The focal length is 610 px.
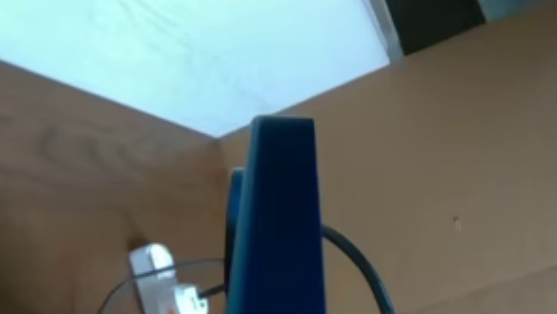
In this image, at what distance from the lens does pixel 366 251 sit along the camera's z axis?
1044 millimetres

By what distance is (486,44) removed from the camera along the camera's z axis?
40.26 inches

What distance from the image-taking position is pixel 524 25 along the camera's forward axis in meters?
1.007

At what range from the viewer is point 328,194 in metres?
1.079

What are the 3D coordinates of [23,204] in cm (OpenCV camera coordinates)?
(-24.4, 4.5, 57.8)

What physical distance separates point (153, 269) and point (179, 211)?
199 millimetres

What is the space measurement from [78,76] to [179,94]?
199 millimetres

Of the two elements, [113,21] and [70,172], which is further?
[70,172]

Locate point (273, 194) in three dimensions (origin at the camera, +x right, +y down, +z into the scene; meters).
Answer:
(-0.001, 0.006, 0.092)

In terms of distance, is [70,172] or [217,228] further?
[217,228]

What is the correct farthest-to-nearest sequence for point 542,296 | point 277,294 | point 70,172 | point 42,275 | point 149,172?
point 542,296
point 149,172
point 70,172
point 42,275
point 277,294

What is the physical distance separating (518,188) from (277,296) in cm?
97.9

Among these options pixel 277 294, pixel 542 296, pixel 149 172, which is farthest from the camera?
pixel 542 296

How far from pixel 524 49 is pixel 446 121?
0.552ft

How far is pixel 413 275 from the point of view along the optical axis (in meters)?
1.012

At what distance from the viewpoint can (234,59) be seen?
2.753ft

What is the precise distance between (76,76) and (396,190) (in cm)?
56.4

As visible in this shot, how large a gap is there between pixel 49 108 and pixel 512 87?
2.345 feet

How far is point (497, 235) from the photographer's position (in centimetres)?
97.8

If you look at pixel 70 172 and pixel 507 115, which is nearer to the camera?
pixel 70 172

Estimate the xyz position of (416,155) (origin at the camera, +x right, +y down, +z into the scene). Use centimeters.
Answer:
(23.2, -0.3, 103.7)

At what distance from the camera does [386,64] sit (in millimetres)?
1076

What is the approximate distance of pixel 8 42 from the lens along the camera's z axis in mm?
601
